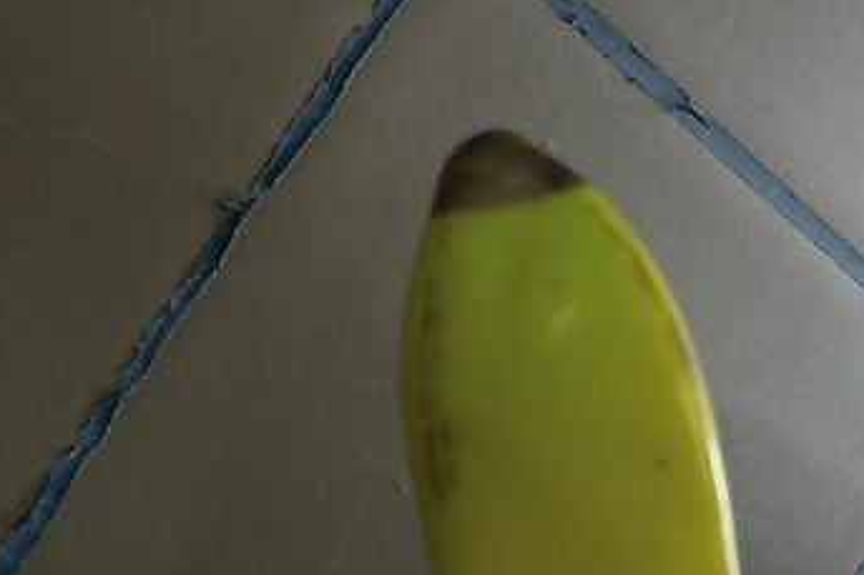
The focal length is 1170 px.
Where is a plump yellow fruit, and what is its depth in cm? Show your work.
Position in the image: (556, 405)
Edges: (414, 462), (708, 411)
Size in the image = sqrt((708 - 414)**2 + (462 - 411)**2) = 298 px
Physical size ~ 3.0 cm
Distance from the camera = focal length * physical size / size in the image = 1170 * 3.0 / 298 = 11.8 cm
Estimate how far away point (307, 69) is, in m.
0.335
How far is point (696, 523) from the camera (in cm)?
11.6
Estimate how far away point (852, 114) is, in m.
0.483
